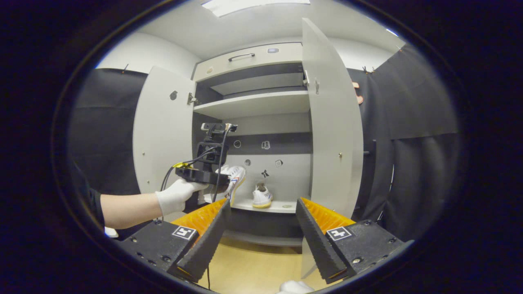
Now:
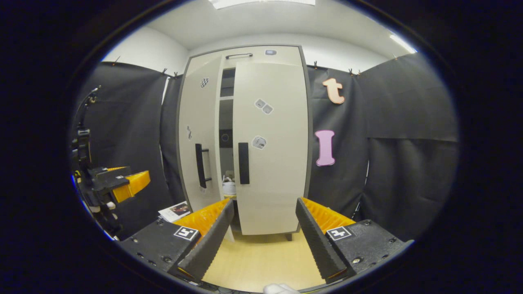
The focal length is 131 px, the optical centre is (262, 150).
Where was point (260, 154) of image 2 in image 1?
[269, 159]
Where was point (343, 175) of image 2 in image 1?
[368, 183]
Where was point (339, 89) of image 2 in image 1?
[356, 88]
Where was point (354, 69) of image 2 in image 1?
[368, 67]
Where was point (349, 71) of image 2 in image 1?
[364, 69]
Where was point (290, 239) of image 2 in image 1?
[300, 251]
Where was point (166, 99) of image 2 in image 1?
hidden
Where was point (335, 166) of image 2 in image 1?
hidden
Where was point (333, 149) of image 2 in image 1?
hidden
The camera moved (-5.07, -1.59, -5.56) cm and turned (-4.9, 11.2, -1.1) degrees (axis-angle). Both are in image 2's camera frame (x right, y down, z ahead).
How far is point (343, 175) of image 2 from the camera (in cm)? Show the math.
In image 1: (368, 183)
Lens distortion: too large to triangulate
Depth ≈ 97.7 cm
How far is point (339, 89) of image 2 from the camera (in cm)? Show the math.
In image 1: (356, 88)
Lens distortion: too large to triangulate
Depth ≈ 91.0 cm
